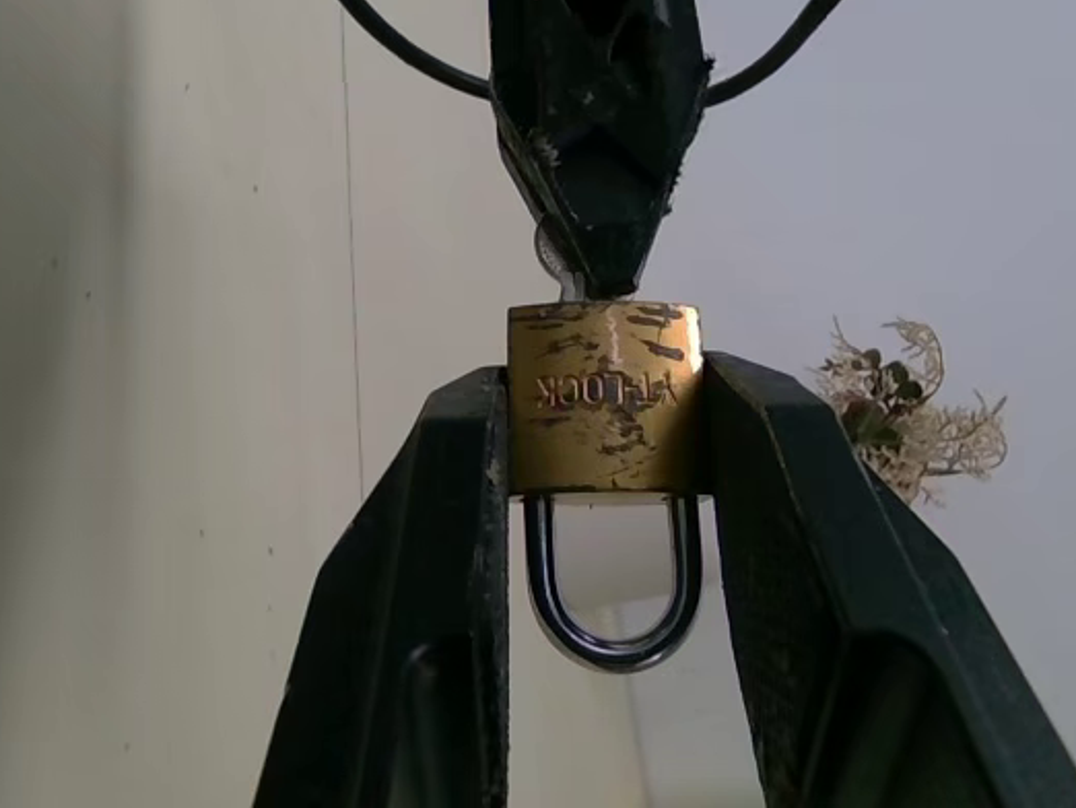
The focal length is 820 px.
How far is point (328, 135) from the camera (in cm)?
38.6
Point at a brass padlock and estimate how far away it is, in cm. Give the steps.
Pixel: (600, 374)
Endpoints: (604, 301), (604, 493)
Size in the image = 493 - 301 = 192 px
Real size ≈ 2.3 cm
Distance = focal length × real size / size in the image = 820 × 2.3 / 192 = 9.8 cm
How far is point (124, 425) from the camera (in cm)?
22.4
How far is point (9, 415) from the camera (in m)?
0.189
